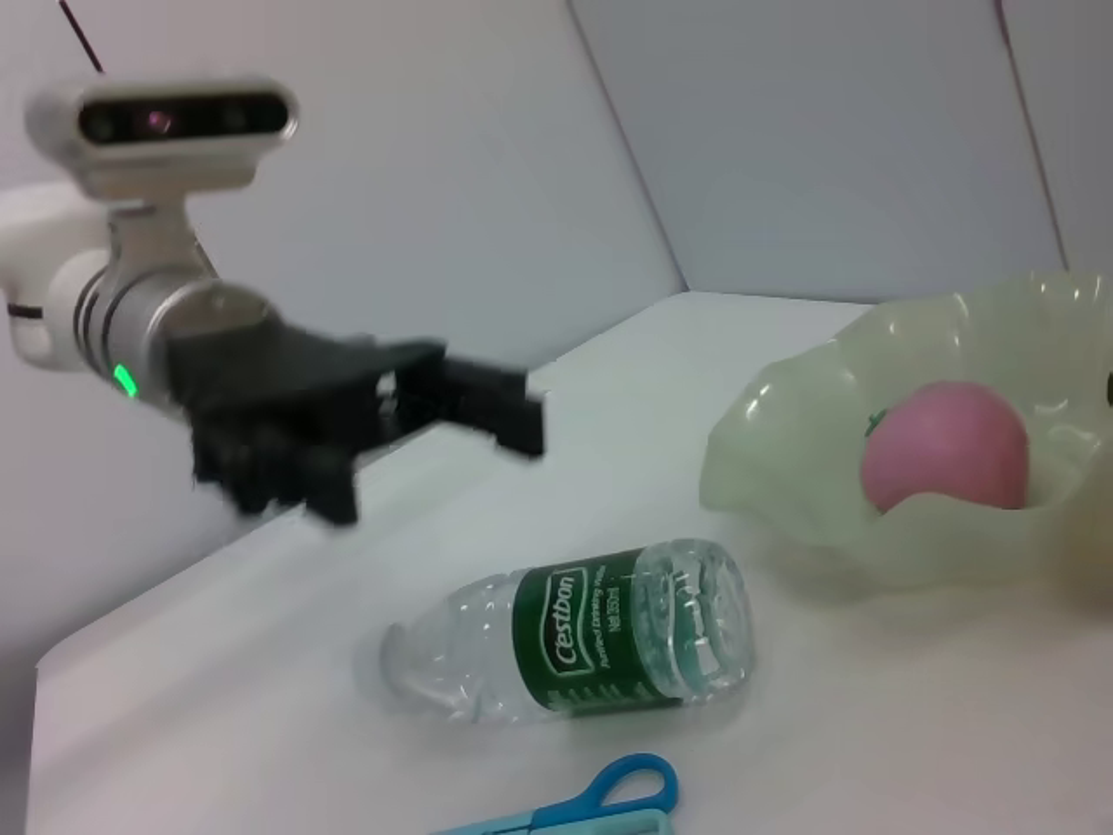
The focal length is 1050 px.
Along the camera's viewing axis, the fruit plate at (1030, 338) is 19.8 inches out.
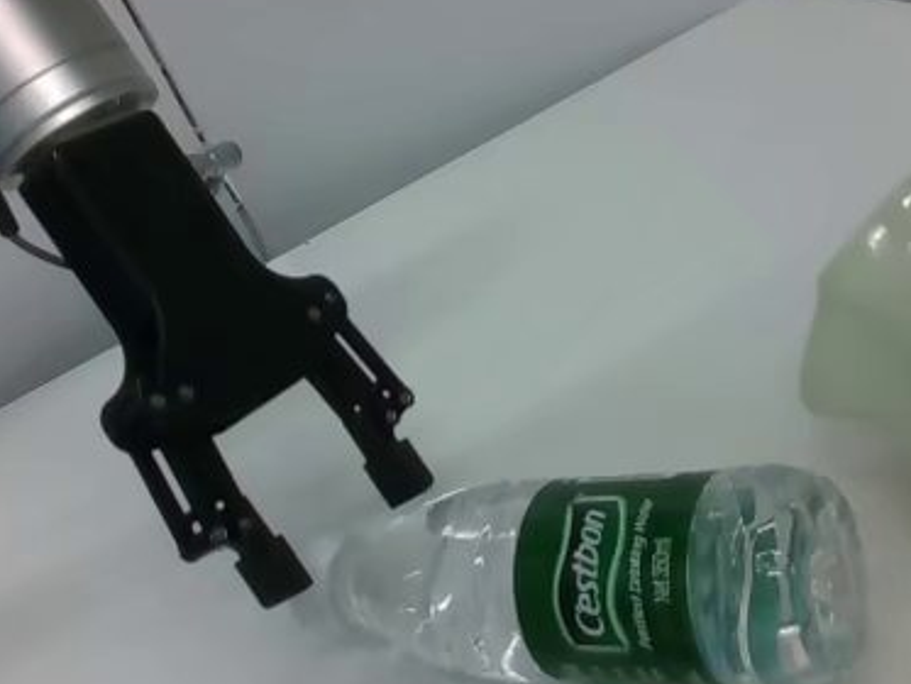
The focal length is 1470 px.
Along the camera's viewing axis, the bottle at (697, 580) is 15.1 inches out.
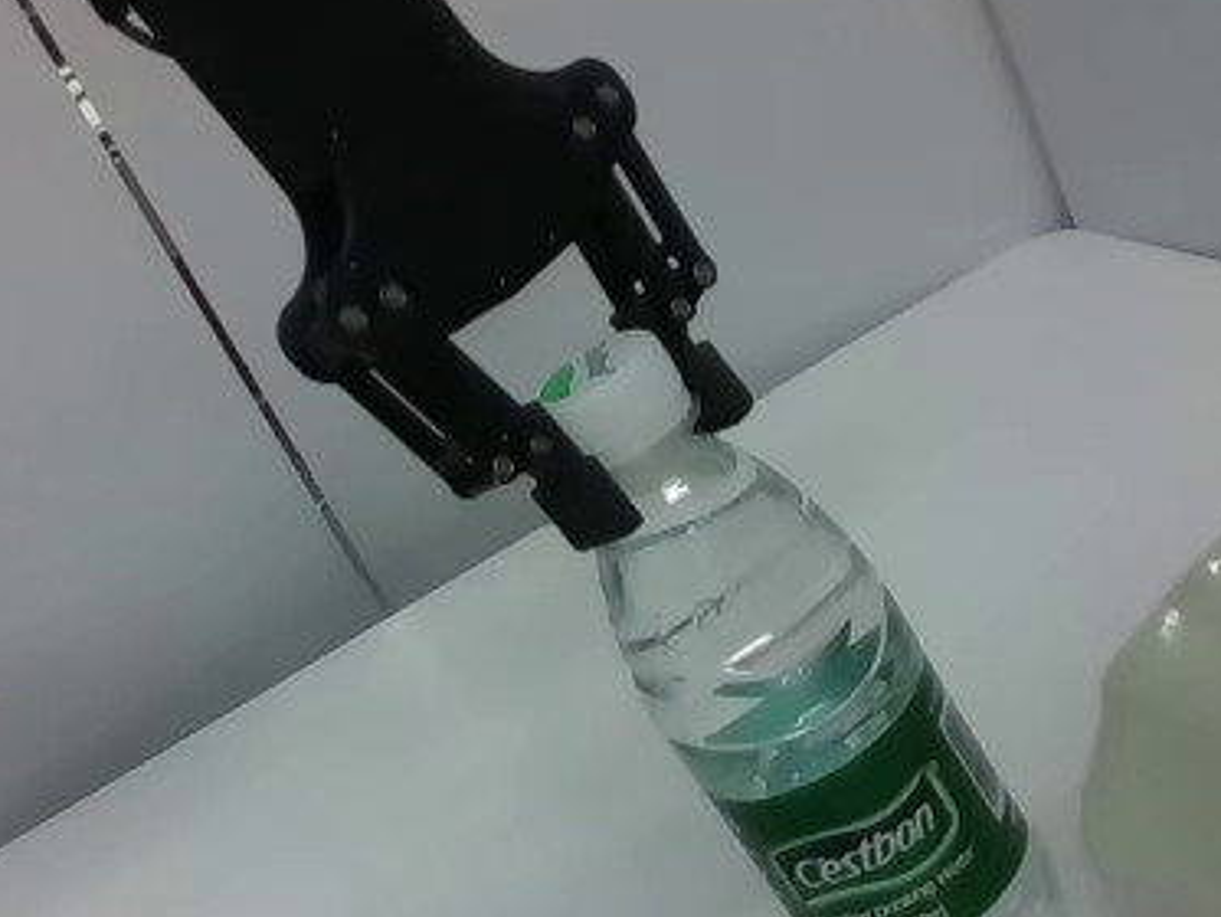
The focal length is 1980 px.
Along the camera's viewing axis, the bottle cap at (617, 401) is 15.8 inches out.
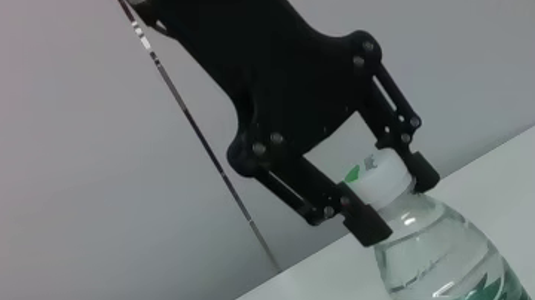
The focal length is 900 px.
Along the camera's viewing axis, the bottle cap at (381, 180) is 16.1 inches out.
